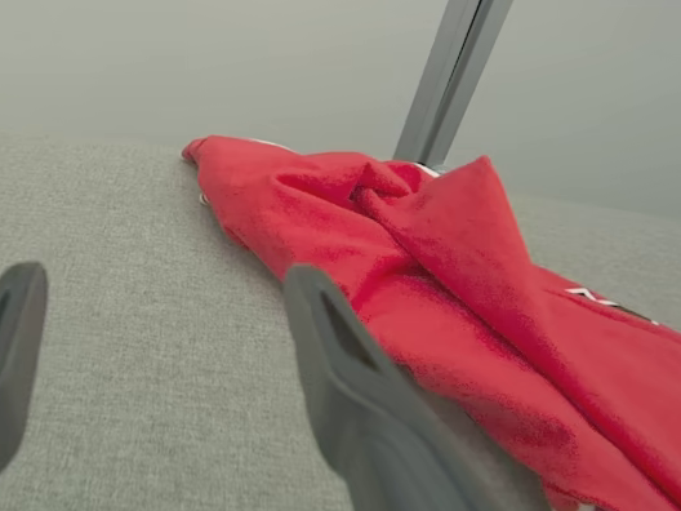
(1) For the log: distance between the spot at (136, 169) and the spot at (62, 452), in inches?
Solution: Around 8.4 in.
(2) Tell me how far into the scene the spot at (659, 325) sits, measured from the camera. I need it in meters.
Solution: 0.322 m or so.
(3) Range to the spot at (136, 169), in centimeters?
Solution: The camera is 37.2 cm from the spot at (136, 169).
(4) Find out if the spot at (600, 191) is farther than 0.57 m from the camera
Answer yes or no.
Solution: Yes.
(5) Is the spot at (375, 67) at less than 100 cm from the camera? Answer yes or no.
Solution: Yes.
